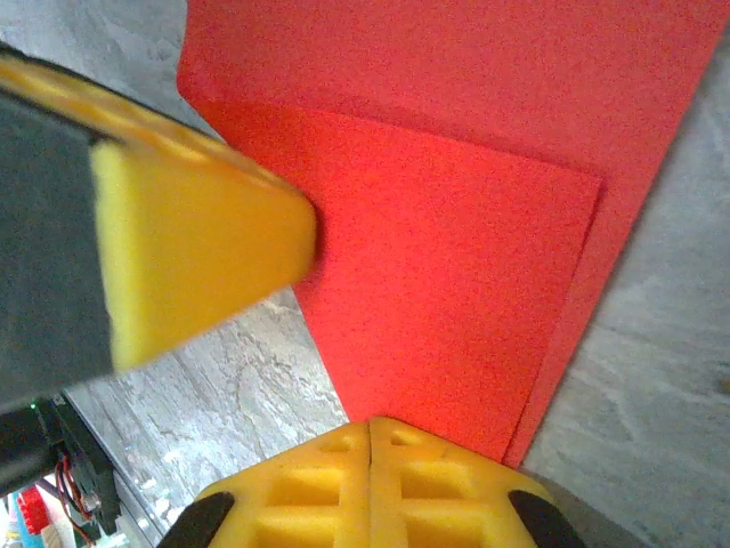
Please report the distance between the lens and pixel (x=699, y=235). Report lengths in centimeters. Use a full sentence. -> The z-distance from the camera to pixel (x=699, y=235) is 4.9 centimeters.
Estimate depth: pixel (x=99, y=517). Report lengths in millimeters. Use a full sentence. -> Pixel (x=99, y=517) lies at roughly 319 millimeters from the camera.
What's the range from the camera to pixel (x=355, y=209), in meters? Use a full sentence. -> The camera is separated from pixel (x=355, y=209) by 0.081 meters.
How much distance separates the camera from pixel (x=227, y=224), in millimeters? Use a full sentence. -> The camera is separated from pixel (x=227, y=224) by 73 millimeters.
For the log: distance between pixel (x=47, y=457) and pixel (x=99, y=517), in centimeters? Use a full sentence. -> The real-world distance between pixel (x=47, y=457) and pixel (x=99, y=517) is approximately 6.1 centimeters.
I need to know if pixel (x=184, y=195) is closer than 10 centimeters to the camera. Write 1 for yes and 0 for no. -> 1
